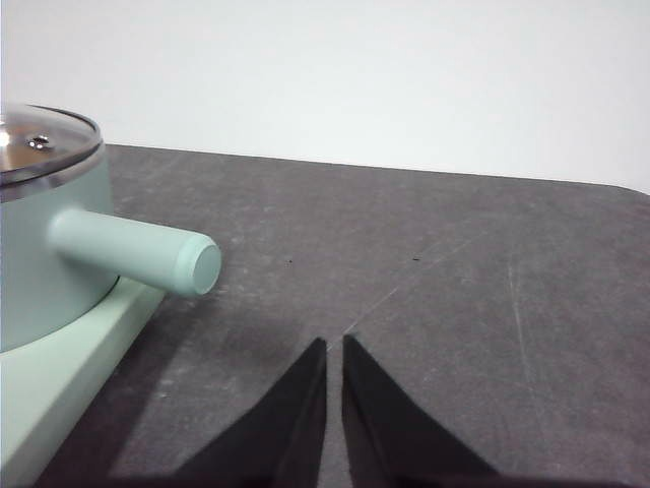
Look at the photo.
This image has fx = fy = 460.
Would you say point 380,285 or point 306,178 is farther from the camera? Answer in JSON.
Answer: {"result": "point 306,178"}
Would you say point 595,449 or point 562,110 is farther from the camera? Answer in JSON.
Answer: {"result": "point 562,110"}
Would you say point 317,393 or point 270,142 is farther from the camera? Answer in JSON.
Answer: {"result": "point 270,142"}
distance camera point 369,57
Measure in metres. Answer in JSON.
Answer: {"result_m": 0.656}
